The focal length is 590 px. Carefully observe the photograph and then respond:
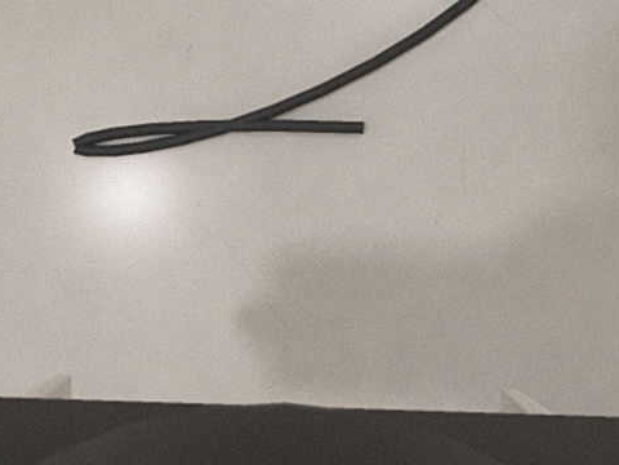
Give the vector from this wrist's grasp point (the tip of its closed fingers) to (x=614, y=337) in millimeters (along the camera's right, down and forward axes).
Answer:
(137, 2, 106)

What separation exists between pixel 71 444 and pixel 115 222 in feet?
0.615

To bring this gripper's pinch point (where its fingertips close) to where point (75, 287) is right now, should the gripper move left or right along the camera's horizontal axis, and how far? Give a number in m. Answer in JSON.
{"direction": "left", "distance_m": 0.094}

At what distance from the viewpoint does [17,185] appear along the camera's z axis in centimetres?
24.4

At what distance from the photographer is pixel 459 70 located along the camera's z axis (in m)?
0.244

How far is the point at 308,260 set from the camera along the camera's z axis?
9.86 inches

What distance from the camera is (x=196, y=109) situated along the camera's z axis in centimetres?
24.3

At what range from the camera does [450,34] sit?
9.55 inches

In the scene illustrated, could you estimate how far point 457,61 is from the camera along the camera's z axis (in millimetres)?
244

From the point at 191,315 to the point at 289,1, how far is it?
0.448 ft

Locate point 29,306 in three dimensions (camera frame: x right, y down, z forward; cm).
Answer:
(-12.0, 3.2, 24.9)

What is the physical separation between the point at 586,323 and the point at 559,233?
0.041 m

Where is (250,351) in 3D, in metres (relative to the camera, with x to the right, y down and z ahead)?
(-0.025, 0.051, 0.254)

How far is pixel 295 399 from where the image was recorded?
0.256 m

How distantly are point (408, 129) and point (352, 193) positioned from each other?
0.035 metres

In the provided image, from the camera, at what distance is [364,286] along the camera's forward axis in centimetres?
25.2

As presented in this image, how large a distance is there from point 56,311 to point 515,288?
196 millimetres

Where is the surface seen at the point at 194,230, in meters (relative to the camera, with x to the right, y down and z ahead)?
(-0.049, -0.001, 0.248)

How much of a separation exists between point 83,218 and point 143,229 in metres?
0.026

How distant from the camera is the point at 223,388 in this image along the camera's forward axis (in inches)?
10.04
